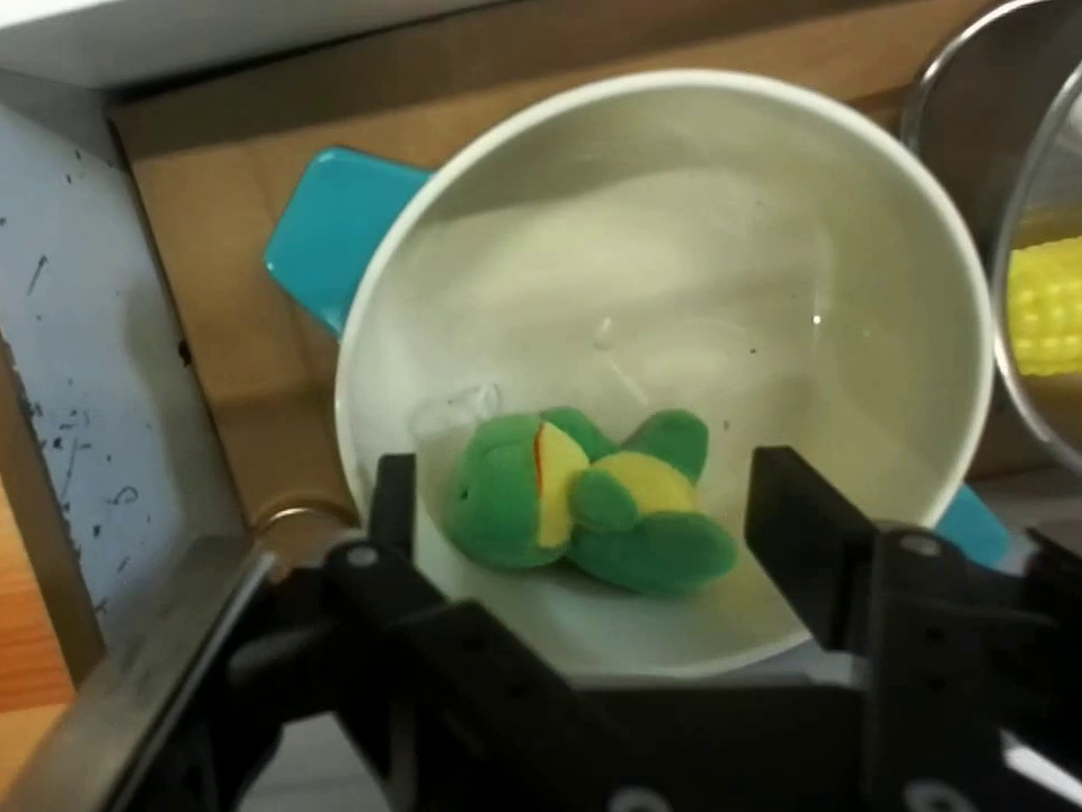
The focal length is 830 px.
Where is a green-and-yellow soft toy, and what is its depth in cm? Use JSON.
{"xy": [560, 494], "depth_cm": 17.0}
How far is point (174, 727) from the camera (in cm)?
8.7
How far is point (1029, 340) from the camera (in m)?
0.18
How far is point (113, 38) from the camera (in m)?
0.15
